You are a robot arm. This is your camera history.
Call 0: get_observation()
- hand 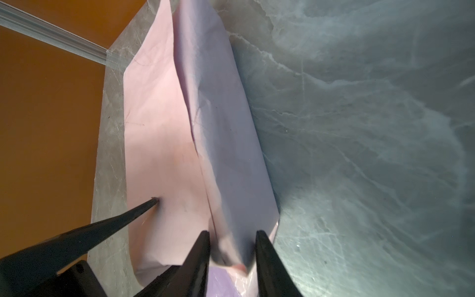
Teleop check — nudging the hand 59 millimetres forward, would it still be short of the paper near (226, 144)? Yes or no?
no
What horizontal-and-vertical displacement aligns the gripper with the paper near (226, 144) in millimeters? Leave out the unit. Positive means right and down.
-3, -36
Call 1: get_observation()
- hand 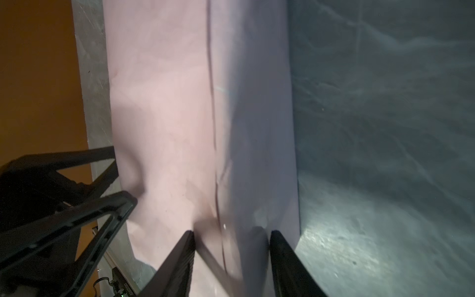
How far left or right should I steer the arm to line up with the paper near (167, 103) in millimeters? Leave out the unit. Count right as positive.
-31
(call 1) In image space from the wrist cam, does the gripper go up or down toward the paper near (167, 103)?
up
